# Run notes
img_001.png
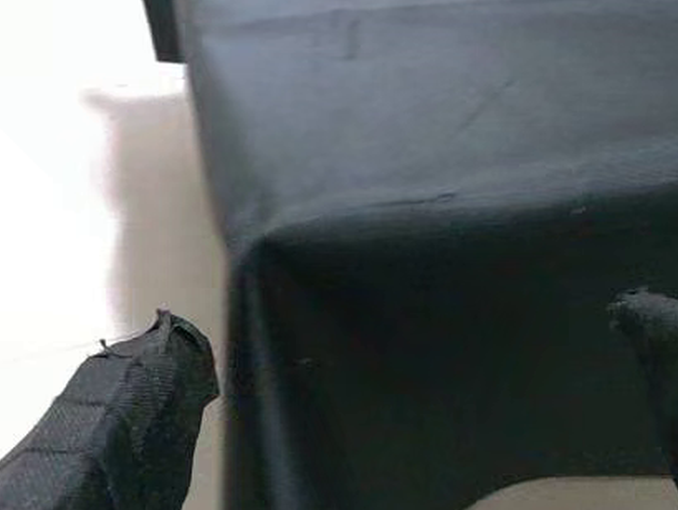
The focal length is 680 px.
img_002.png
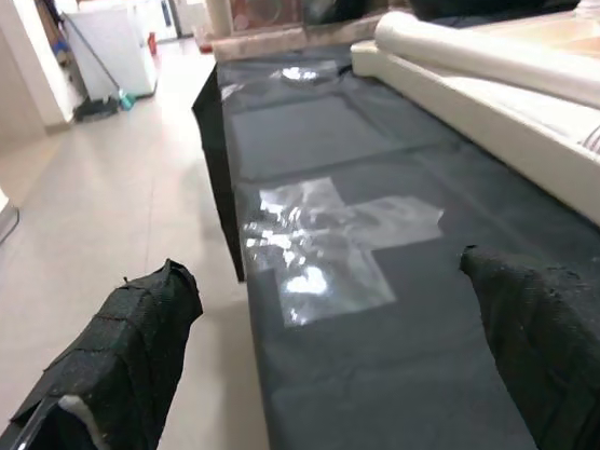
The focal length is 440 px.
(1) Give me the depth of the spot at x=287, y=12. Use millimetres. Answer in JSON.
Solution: {"estimate_mm": 1154}
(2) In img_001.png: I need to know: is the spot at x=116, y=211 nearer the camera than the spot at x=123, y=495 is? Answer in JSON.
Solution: {"estimate": false}
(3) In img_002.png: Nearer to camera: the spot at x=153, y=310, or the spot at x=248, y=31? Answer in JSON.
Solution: {"estimate": "spot at x=153, y=310"}
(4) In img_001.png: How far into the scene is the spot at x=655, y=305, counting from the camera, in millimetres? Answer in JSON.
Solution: {"estimate_mm": 94}
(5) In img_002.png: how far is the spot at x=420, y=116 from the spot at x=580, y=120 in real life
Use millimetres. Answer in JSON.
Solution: {"estimate_mm": 192}
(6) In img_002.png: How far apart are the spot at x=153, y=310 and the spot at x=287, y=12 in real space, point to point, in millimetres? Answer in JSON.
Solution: {"estimate_mm": 1216}
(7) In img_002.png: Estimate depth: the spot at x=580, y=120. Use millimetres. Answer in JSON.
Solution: {"estimate_mm": 274}
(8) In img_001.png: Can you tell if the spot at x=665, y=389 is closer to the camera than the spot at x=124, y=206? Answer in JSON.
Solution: {"estimate": true}
